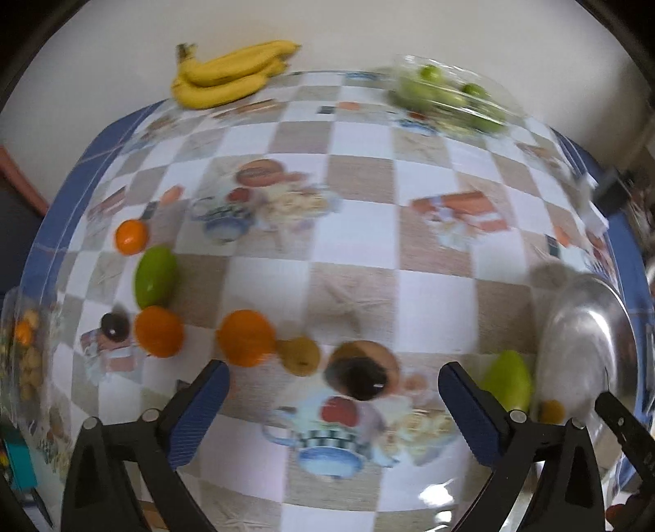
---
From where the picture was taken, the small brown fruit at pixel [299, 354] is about 14.6 centimeters away.
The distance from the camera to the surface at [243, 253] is 19.6 centimeters.
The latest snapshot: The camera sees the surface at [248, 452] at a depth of 14.2 centimeters.
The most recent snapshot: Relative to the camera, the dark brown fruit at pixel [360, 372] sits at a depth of 14.5 centimeters.
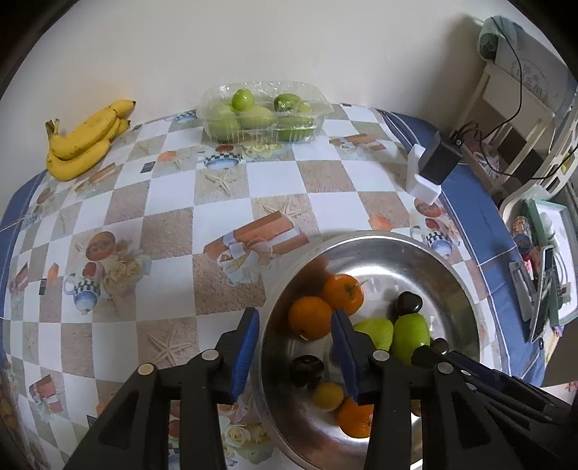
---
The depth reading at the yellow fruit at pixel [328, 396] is 14.6 centimeters.
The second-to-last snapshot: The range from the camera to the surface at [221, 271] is 19.1 centimeters.
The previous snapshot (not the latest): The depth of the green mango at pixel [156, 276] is 16.1 centimeters.
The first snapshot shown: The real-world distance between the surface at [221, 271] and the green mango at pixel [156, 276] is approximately 5.6 centimeters.
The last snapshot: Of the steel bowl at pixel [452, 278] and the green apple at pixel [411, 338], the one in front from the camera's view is the green apple.
